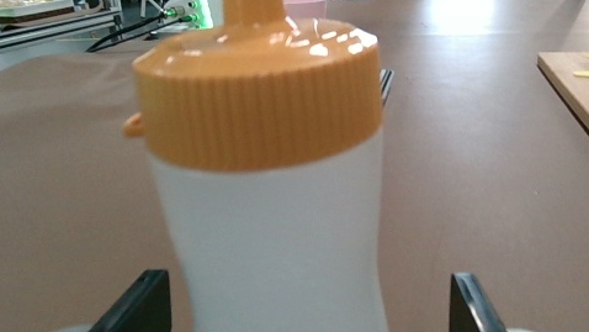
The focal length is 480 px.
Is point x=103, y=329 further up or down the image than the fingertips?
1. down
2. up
1
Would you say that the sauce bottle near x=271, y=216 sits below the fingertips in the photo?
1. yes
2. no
2
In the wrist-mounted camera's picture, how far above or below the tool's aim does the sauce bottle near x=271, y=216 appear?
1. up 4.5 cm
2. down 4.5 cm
1
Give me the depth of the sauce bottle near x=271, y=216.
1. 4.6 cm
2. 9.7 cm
2
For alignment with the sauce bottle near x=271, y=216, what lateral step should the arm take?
left 0.5 cm
